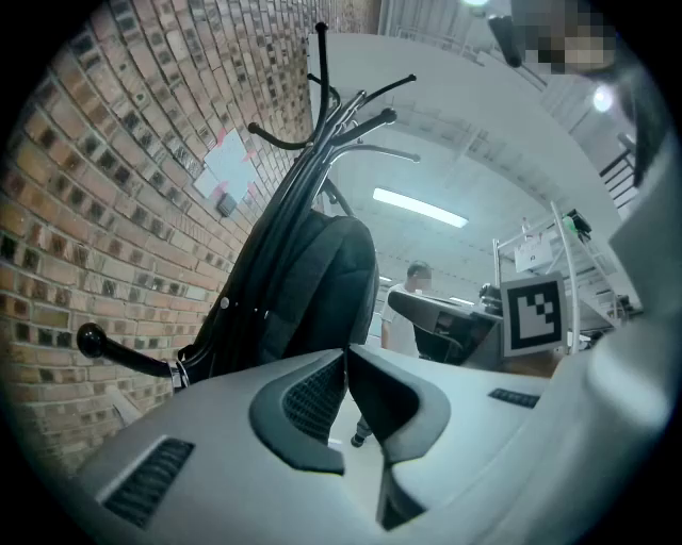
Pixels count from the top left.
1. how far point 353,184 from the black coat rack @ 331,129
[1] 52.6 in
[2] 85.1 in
[2]
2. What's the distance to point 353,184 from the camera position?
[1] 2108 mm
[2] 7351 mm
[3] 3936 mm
[1]
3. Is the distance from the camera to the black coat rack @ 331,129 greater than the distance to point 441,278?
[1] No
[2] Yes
[1]
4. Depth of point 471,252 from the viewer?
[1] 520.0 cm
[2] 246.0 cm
[2]
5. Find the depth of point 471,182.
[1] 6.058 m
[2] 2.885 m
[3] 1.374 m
[3]
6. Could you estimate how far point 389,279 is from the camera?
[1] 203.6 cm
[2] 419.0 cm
[2]
